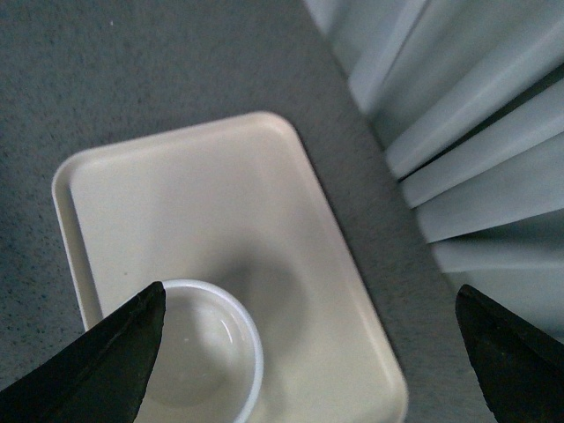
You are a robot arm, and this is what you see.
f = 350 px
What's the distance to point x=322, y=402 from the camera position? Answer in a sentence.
Along the camera's viewing axis, point x=322, y=402 is 28.5 centimeters out.
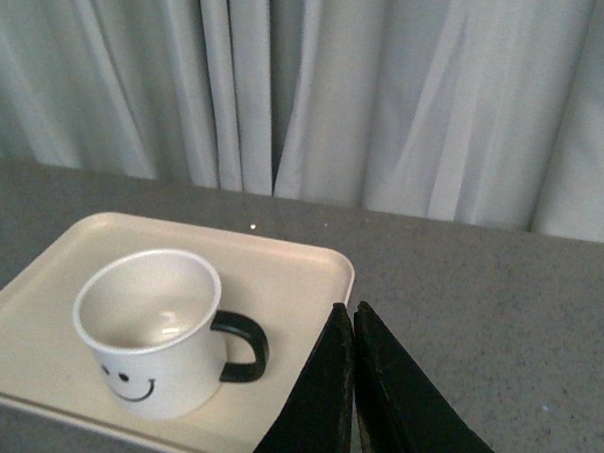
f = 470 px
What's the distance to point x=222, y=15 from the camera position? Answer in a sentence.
Along the camera's viewing axis, point x=222, y=15 is 44.3 centimeters out.
